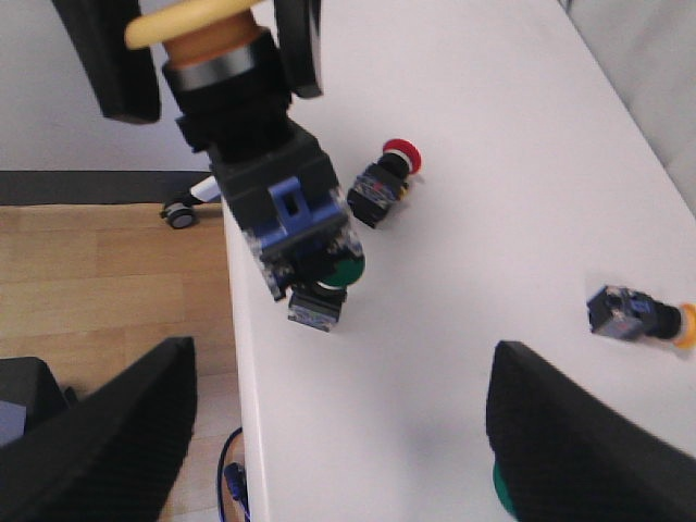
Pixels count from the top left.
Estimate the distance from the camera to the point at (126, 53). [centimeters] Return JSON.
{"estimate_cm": 12.7}

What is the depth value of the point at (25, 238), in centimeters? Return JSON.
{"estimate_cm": 114.1}

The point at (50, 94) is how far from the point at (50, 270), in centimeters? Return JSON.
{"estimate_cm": 38.7}

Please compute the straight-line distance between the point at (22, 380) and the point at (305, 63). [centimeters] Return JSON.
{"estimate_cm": 90.9}

